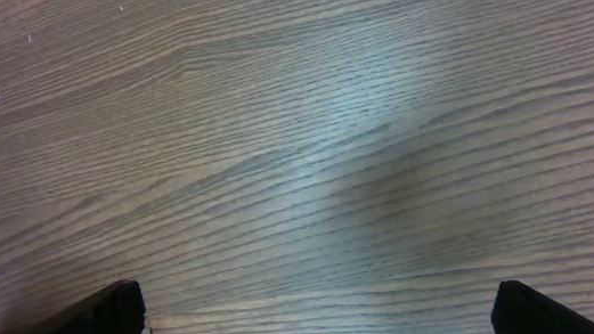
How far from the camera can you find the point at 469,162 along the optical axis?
0.886ft

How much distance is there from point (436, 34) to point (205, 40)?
180 mm

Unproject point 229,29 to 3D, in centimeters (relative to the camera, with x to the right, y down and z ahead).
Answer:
(-5.4, -11.1, 29.9)

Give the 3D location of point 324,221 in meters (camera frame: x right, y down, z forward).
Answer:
(0.022, 0.044, 0.297)

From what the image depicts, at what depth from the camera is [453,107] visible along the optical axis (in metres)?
0.269

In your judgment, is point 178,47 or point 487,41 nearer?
point 487,41

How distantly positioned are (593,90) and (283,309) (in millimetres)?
287

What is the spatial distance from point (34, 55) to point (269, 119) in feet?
0.740

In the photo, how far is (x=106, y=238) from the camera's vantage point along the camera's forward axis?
341 millimetres

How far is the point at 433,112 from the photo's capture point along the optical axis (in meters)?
0.272

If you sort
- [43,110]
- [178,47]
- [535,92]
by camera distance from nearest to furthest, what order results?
[535,92], [178,47], [43,110]

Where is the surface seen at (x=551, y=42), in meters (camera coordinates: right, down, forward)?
(0.179, -0.088, 0.251)

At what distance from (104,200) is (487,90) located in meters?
0.331

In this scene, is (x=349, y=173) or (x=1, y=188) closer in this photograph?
(x=349, y=173)

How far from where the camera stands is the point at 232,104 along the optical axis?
30.4cm

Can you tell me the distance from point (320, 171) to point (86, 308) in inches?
8.95

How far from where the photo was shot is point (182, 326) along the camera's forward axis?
1.093 ft

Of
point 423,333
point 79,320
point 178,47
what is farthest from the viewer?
point 178,47

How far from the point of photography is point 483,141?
0.874 ft

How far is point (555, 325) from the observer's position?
0.069 metres

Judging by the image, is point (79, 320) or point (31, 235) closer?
point (79, 320)

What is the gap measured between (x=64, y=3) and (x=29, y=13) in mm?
37

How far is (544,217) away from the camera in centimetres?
26.2
